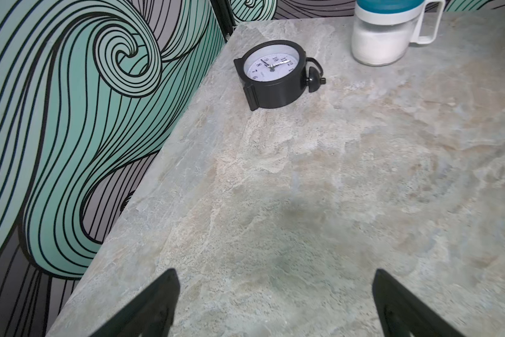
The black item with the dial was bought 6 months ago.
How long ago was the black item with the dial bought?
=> 6 months ago
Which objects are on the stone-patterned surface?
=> a round dial and a lidded container
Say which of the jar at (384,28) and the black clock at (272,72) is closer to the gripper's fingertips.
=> the black clock
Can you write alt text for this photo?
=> A gripper hovers over a marbled surface beside a swirly patterned backdrop, with two small objects near the far edge.
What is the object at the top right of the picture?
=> It is a container with a handle, a blue lid and something white inside.
